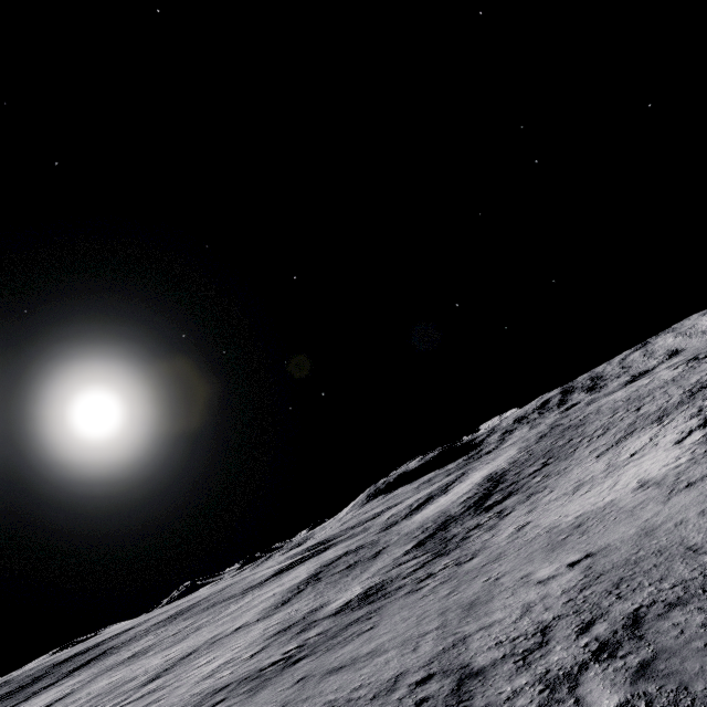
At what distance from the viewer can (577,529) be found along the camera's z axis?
1477 centimetres

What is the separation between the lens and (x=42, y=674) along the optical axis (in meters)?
55.9

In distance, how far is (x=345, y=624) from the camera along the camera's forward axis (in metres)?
16.1

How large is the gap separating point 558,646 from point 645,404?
3314 centimetres

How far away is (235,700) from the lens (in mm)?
12828

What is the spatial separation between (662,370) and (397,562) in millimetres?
52797

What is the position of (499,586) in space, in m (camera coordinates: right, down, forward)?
(5.35, 8.50, 12.91)

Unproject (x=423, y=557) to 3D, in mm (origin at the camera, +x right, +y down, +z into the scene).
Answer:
(4614, 13405, 23250)

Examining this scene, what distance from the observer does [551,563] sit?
1264cm

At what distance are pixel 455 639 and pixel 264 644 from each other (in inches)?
521

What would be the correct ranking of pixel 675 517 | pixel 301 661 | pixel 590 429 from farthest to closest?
pixel 590 429
pixel 301 661
pixel 675 517

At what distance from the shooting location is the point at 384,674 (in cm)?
1018

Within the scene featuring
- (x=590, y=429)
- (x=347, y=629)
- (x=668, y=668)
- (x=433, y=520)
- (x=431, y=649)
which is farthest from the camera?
(x=590, y=429)

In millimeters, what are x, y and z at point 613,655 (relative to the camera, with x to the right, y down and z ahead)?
(5154, 5986, 7004)

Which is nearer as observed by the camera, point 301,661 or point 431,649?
point 431,649

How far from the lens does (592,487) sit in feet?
65.3

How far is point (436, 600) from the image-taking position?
14219 millimetres

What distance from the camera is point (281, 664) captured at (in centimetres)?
1452

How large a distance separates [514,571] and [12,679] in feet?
318

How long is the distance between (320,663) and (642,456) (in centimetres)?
2057

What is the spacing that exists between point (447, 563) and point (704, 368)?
33.7m

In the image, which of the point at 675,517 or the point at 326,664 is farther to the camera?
the point at 326,664
